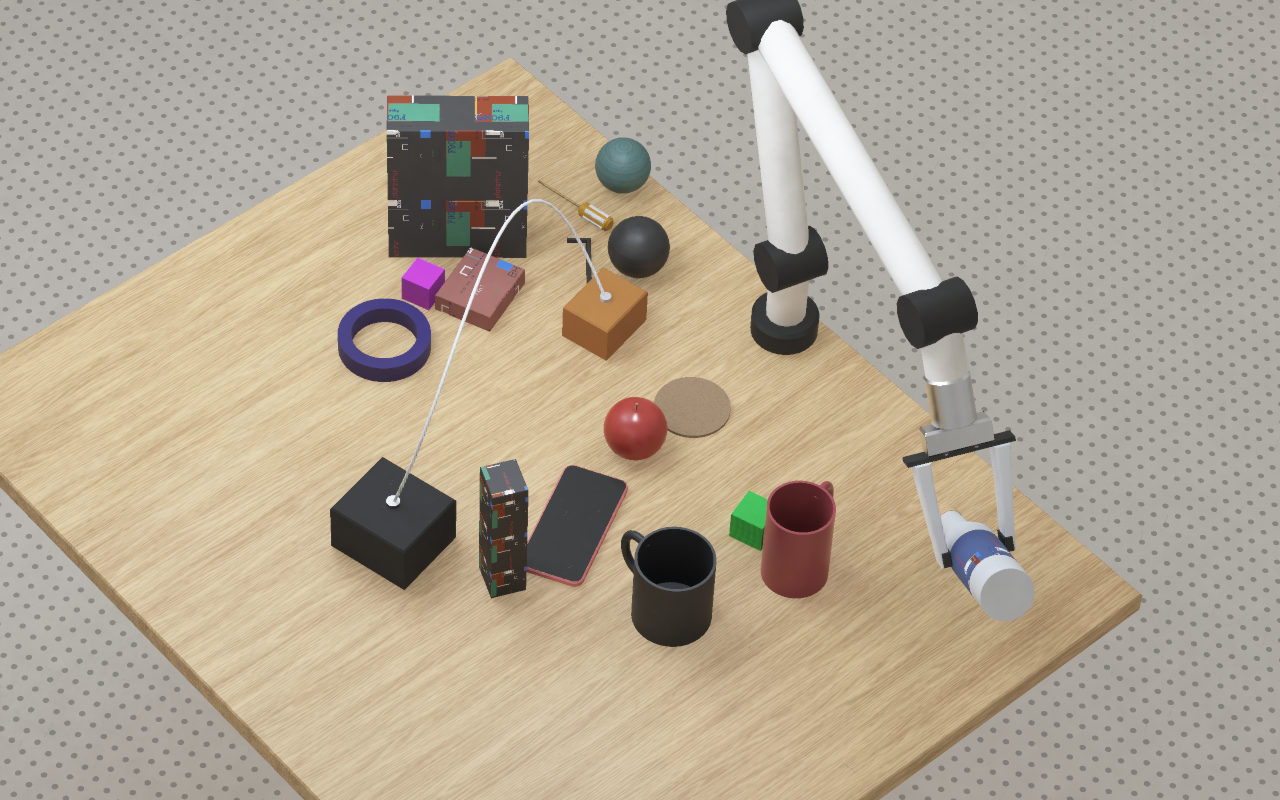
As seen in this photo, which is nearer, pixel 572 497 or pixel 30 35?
pixel 572 497

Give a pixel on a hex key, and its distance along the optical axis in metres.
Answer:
(588, 252), 4.647 metres

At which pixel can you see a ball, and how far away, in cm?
(638, 247), 457.7 cm

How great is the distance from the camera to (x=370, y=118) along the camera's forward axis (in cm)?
582.7

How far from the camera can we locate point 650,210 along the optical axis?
4.70m

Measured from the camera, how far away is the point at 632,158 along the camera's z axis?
4671 mm

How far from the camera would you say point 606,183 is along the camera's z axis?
4.69 m

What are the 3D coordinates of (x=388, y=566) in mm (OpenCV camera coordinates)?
(-274, 181, 4307)

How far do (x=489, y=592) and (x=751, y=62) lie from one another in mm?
647

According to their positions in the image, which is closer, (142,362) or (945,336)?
(945,336)

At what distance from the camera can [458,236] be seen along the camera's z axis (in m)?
4.61

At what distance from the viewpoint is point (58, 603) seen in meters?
5.23

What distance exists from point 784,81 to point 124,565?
2.928ft

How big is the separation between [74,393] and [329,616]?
433 mm

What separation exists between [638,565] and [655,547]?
1.13 inches

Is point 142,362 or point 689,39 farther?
point 689,39

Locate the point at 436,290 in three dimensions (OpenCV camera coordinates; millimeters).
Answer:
(-235, -127, 4583)

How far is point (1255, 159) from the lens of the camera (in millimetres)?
5841

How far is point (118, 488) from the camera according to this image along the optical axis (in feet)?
14.43
